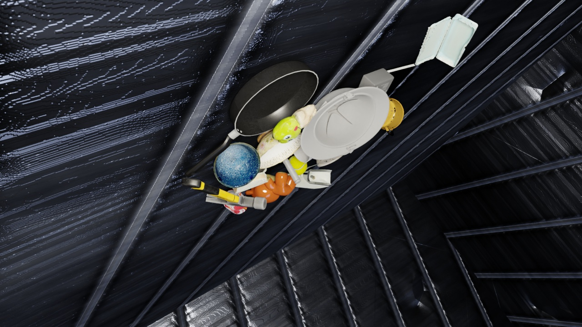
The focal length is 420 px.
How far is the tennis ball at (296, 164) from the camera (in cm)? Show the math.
Edges: (292, 155), (304, 172)
Real size across the view ≈ 6.7 cm
Size in the image = √((304 − 292)² + (172 − 155)²) = 21 px
Depth = focal length × real size ÷ size in the image = 420 × 6.7 ÷ 21 = 134.0 cm
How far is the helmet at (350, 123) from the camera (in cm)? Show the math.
Edges: (302, 150), (387, 95)
Real size across the view ≈ 26.5 cm
Size in the image = √((387 − 302)² + (150 − 95)²) = 101 px
Depth = focal length × real size ÷ size in the image = 420 × 26.5 ÷ 101 = 110.2 cm
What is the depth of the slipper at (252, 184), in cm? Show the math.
Edges: (233, 190), (266, 174)
Real size across the view ≈ 10.3 cm
Size in the image = √((266 − 233)² + (190 − 174)²) = 37 px
Depth = focal length × real size ÷ size in the image = 420 × 10.3 ÷ 37 = 116.9 cm
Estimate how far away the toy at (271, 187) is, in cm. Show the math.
Edges: (252, 196), (286, 172)
Real size across the view ≈ 13.2 cm
Size in the image = √((286 − 252)² + (196 − 172)²) = 42 px
Depth = focal length × real size ÷ size in the image = 420 × 13.2 ÷ 42 = 132.0 cm
